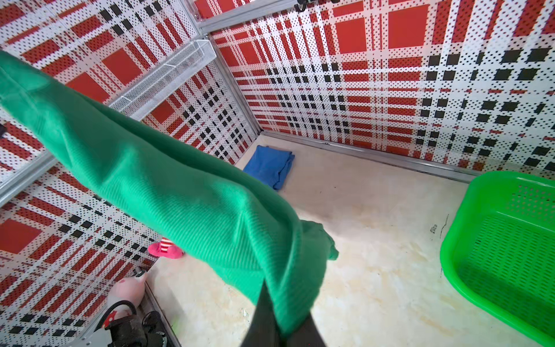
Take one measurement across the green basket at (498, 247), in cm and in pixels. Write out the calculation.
Real span ≈ 25.3 cm
Edges: (497, 171), (497, 317)
Span in pixels = 317 - 171 = 146 px
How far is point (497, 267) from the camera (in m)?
0.376
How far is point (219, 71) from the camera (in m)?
0.797
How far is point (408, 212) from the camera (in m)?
0.502
